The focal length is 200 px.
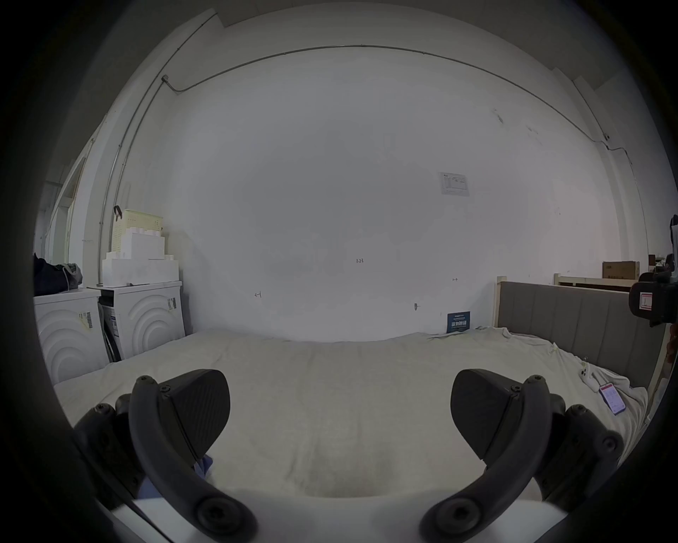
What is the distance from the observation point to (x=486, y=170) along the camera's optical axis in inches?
43.10

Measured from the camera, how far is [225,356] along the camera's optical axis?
0.795 metres

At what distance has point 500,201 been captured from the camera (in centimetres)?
109.5

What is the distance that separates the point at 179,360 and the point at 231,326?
1.806 feet

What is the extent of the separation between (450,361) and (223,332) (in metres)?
1.313

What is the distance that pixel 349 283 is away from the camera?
116.2 centimetres

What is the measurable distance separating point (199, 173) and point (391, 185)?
1.458m

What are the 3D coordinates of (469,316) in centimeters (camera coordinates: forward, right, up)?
(112.1, 85.6, -29.5)

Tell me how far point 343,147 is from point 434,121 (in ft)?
2.447

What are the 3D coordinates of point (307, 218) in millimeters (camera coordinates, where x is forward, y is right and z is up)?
(1172, -194, 323)

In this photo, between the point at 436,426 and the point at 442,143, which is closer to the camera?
the point at 436,426

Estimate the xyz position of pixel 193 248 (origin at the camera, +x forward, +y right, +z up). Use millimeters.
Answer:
(1222, -1081, 176)

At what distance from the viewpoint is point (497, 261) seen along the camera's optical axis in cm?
110.5

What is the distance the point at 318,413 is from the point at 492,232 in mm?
1447

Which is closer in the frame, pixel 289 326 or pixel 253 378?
pixel 253 378

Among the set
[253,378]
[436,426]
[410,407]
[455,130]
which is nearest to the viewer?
[436,426]

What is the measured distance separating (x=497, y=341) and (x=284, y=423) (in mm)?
1023

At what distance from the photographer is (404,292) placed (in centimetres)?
114.6

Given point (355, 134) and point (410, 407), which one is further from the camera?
point (355, 134)

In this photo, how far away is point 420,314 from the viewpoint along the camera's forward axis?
1141 mm

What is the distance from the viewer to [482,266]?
1113 millimetres

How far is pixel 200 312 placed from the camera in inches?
48.08

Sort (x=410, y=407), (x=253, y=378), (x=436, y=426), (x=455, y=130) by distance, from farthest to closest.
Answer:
(x=455, y=130) > (x=253, y=378) > (x=410, y=407) > (x=436, y=426)
